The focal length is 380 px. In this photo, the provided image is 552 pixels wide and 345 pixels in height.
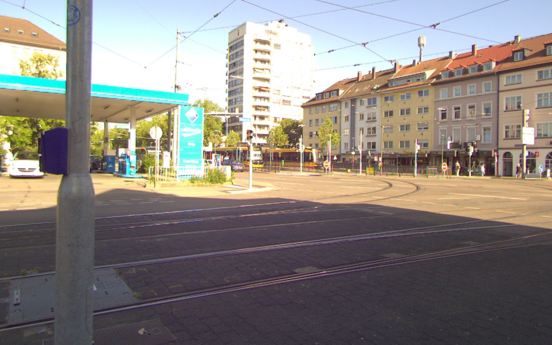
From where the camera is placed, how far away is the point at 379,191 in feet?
54.5

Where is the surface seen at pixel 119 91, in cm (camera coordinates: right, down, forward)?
(-906, -449, 2126)

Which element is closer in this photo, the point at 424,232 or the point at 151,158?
the point at 424,232

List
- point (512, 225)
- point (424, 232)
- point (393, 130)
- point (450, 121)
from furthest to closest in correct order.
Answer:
point (393, 130)
point (450, 121)
point (512, 225)
point (424, 232)

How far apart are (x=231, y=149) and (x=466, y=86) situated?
37.5 metres

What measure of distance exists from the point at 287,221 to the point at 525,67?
58.7 meters

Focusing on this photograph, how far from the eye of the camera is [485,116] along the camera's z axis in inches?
2312

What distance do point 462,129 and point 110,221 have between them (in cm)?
6310

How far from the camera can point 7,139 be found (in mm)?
41845

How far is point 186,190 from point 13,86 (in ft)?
36.6

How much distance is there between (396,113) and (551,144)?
24153 millimetres

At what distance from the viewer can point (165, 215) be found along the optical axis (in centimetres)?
861

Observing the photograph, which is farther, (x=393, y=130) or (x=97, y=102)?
(x=393, y=130)

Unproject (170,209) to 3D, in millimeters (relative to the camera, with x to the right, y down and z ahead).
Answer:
(-2729, 923, 9693)

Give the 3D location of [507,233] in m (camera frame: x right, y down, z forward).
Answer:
(4.44, 1.11, 7.83)

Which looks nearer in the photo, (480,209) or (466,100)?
(480,209)

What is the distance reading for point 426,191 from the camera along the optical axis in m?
16.7

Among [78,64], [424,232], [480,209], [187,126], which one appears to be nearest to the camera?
[78,64]

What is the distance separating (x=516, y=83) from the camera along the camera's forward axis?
5533 cm

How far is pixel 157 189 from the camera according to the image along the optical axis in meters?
15.7

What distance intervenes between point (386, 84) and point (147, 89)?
194ft

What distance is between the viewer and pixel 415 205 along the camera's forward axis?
11871 millimetres

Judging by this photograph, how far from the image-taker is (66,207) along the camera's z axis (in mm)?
9969
